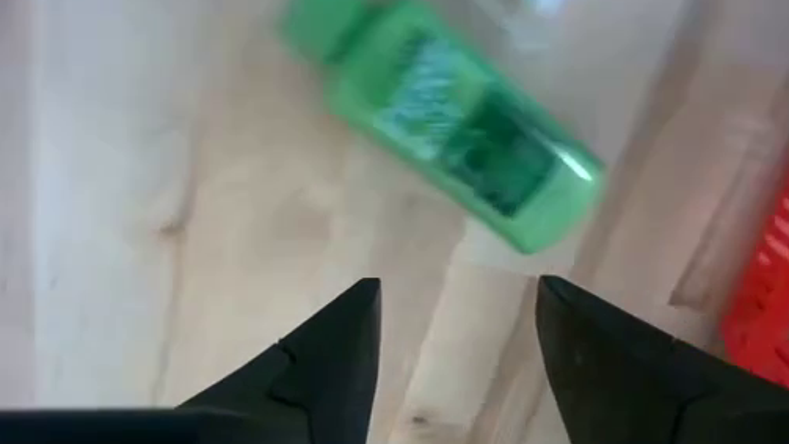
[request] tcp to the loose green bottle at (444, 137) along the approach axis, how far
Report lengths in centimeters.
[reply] About 4 centimeters.
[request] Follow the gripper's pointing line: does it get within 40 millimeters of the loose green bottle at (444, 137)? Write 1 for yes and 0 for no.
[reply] 1
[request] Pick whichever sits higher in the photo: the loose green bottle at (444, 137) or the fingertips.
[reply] The loose green bottle at (444, 137).
